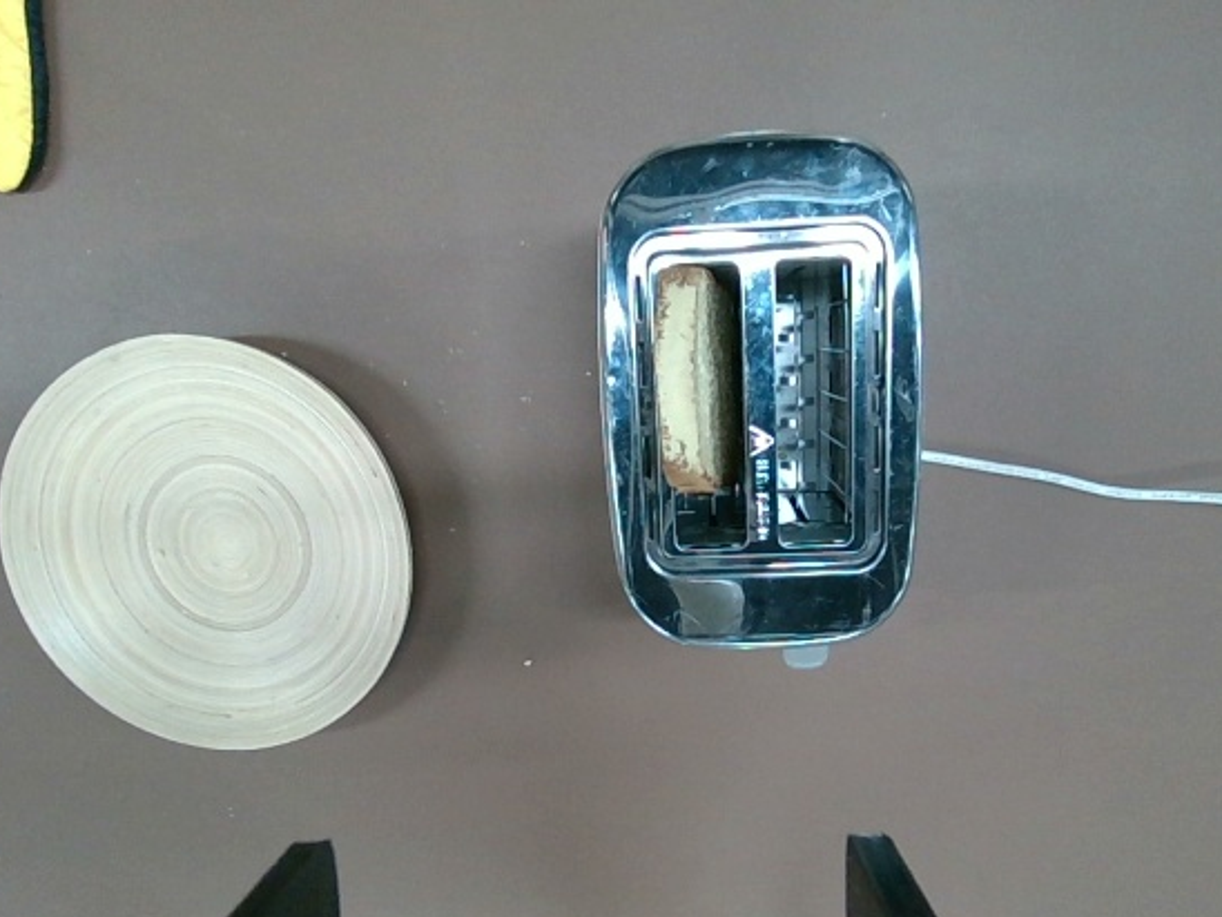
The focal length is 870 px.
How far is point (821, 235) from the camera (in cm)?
39.7
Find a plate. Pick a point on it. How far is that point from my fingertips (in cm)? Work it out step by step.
Where the fingertips would meet: pixel (593, 853), depth ≈ 16.4 cm
Plate: pixel (206, 541), depth ≈ 63.5 cm
Ahead = object depth − fingertip depth = 63.5 − 16.4 = 47.1 cm
Right of the fingertips ≈ -31.7 cm
Down from the fingertips ≈ -5.8 cm
Total distance = √(ahead² + right² + down²) = √(47.1² + (-31.7)² + (-5.8)²) = 57.1 cm
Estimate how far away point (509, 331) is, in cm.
59.7
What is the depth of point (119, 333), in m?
0.618
